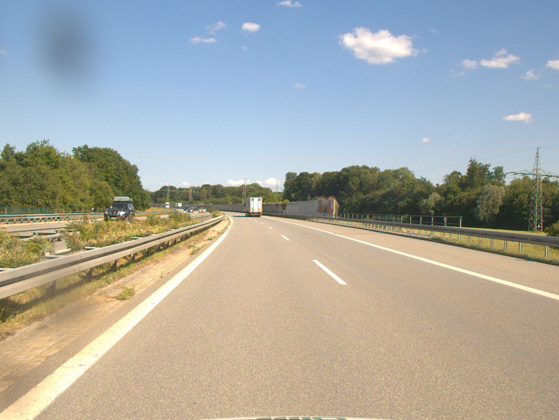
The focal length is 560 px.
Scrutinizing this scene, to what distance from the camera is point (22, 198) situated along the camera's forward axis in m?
68.2

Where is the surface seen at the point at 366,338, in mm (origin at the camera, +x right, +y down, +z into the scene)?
(1051, 1474, 6830)

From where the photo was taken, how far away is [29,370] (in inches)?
213

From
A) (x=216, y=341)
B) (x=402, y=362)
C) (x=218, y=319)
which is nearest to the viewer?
(x=402, y=362)

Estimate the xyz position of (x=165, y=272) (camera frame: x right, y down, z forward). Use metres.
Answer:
(-2.83, 1.49, 13.98)

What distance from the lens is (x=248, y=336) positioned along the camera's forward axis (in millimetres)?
6976

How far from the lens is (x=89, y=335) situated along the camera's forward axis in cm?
691

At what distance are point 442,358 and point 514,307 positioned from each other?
389 cm

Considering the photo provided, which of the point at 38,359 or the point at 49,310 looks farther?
the point at 49,310

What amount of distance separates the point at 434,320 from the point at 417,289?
120 inches

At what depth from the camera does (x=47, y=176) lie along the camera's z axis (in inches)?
2747

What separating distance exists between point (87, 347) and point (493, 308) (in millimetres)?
6275

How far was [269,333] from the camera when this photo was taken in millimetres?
7117

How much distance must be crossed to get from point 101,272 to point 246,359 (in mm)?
7256

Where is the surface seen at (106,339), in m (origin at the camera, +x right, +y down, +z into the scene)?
(-2.06, 1.47, 6.69)

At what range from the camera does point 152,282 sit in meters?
12.0

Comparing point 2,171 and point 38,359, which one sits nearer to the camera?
point 38,359

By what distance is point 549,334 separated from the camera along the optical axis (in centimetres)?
717

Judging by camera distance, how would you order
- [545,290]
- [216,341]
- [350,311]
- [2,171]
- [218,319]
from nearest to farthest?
[216,341], [218,319], [350,311], [545,290], [2,171]

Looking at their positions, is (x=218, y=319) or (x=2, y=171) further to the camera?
(x=2, y=171)

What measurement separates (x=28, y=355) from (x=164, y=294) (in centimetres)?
425

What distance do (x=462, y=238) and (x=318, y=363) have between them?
24.5 m

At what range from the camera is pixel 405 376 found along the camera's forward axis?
5.32 m
